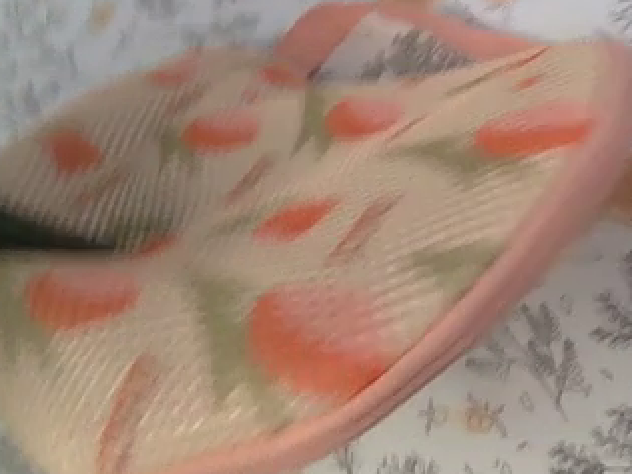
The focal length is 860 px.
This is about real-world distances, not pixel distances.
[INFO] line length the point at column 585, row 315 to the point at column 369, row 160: 122 mm
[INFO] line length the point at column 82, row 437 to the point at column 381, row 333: 57 mm
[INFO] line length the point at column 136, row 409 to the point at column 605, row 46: 125 mm
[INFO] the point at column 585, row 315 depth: 281 mm
